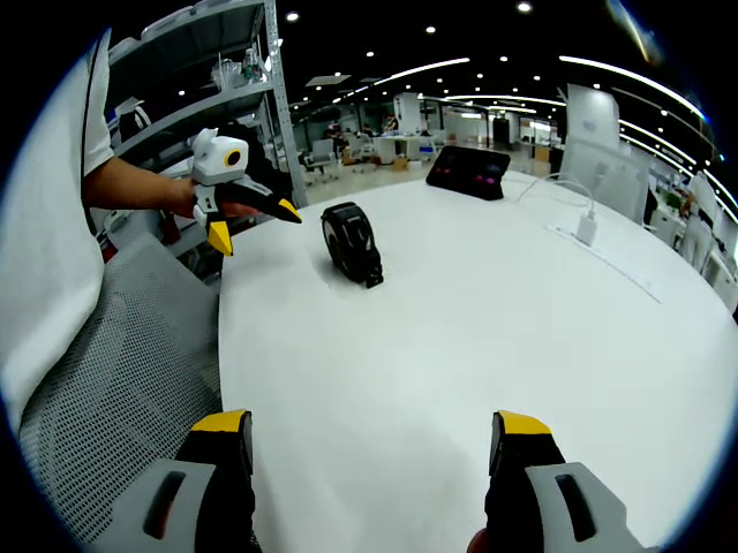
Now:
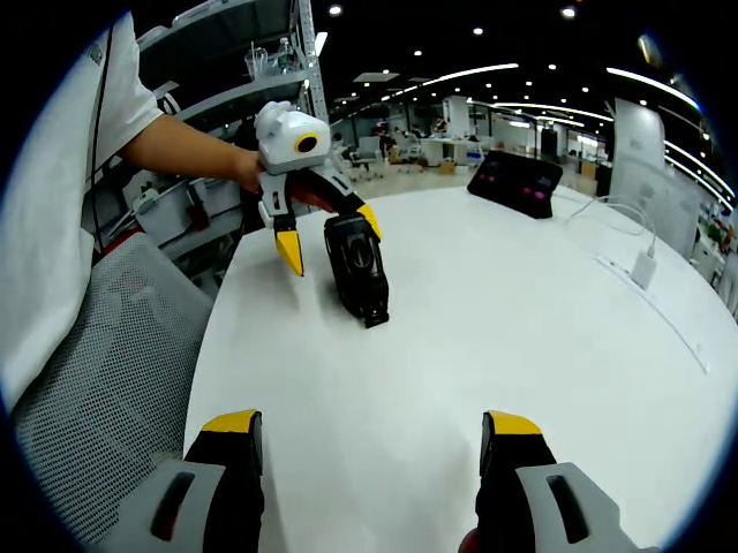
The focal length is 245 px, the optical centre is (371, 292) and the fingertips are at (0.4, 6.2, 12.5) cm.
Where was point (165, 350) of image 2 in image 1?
[177, 345]
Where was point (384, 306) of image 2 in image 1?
[379, 270]
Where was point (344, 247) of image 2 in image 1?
[345, 226]
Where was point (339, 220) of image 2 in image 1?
[336, 208]
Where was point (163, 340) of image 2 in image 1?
[174, 335]
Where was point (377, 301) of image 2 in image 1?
[373, 267]
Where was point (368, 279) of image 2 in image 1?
[364, 251]
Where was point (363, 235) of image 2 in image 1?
[359, 217]
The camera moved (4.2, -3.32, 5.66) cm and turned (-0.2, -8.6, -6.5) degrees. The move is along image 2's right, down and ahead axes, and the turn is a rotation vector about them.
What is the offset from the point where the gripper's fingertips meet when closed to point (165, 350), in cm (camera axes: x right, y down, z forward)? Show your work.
Match in image 1: (177, 345)
Lens distortion: too large to triangulate
Estimated depth ≈ 19.4 cm
Right of the camera ≈ -22.8 cm
Down from the camera ≈ 6.4 cm
From the fingertips = (right, down, depth) - fingertips = (-22.8, 6.4, 19.4) - (0.4, 6.2, 12.5) = (-23.2, 0.2, 6.9) cm
Would the fingertips close on that exact spot? no
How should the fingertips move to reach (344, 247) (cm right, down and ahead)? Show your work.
Match in image 1: (345, 226)
Lens distortion: small
With the camera's turn undone = (345, 226) rotated by (0.2, 8.6, 6.5) degrees = (389, 225)
Shift in x = 389 - 344 = 45 px
Pixels from centre = 389 - 371 = 18 px
Depth = (focal length · move right - pixels from centre · move ahead) / shift = (245 · 4.2 - 18 · 5.66) / 45 = (1029 - 101.88) / 45 = 927.12 / 45 = 20.6 cm
Right of the camera = (x - centre x) · depth / focal length = (344 - 371) · 20.6 / 245 = -2.3 cm
Down from the camera = (y - centre y) · depth / focal length = (247 - 292) · 20.6 / 245 = -3.8 cm
From the fingertips = (right, down, depth) - fingertips = (-2.3, -3.8, 20.6) - (0.4, 6.2, 12.5) = (-2.7, -10.0, 8.1) cm
Would the fingertips close on that exact spot? no
